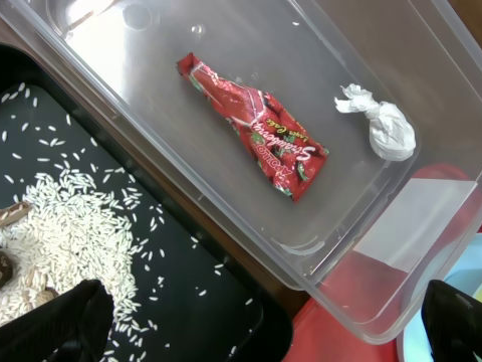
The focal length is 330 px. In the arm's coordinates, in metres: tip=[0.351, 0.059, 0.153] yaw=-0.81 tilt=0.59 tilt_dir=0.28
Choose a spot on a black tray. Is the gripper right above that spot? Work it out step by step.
Black tray: pixel (197, 272)
Going straight down, the gripper lands at: (203, 239)
Gap right in the image ≈ -0.004 m
Gap up in the image ≈ -0.025 m
Image right, in the arm's axes = (cos(yaw), sin(yaw)) = (cos(-0.81), sin(-0.81)) = (0.689, -0.724)
Image up, in the arm's axes = (-sin(yaw), cos(yaw)) = (0.724, 0.689)
Move = gap right * image right + gap up * image up = -0.004 * (0.689, -0.724) + (-0.025) * (0.724, 0.689) = (-0.021, -0.014) m
New position = tip + move = (0.351, 0.059) + (-0.021, -0.014) = (0.330, 0.045) m
Length of the move = sqrt((-0.021)^2 + (-0.014)^2) = 0.025 m
Lined up (within 0.02 m)? 0.025 >= 0.02, so no
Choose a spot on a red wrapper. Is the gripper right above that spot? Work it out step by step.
Red wrapper: pixel (251, 127)
Going straight down, the gripper lands at: (203, 239)
Gap right in the image ≈ 0.033 m
Gap up in the image ≈ 0.086 m
Image right, in the arm's axes = (cos(yaw), sin(yaw)) = (cos(-0.81), sin(-0.81)) = (0.689, -0.724)
Image up, in the arm's axes = (-sin(yaw), cos(yaw)) = (0.724, 0.689)
Move = gap right * image right + gap up * image up = 0.033 * (0.689, -0.724) + 0.086 * (0.724, 0.689) = (0.085, 0.035) m
New position = tip + move = (0.351, 0.059) + (0.085, 0.035) = (0.436, 0.094) m
Length of the move = sqrt(0.085^2 + 0.035^2) = 0.092 m
Lined up (within 0.02 m)? 0.092 >= 0.02, so no
